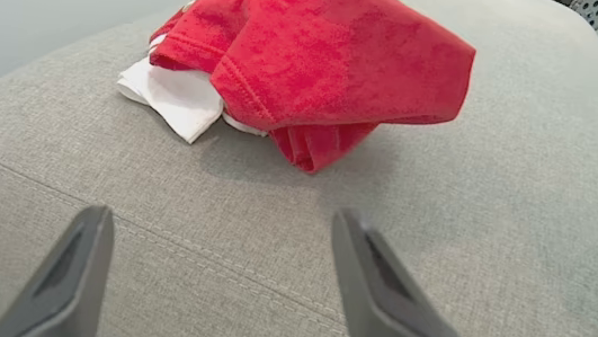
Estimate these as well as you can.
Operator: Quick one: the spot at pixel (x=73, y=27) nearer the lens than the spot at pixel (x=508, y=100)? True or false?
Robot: false
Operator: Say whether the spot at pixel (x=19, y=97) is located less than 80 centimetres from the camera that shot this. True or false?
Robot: true
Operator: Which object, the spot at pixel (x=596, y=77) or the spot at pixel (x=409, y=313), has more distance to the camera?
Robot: the spot at pixel (x=596, y=77)
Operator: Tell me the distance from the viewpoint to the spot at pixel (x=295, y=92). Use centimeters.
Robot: 29.5 centimetres
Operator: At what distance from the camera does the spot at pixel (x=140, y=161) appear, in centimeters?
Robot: 32.2 centimetres
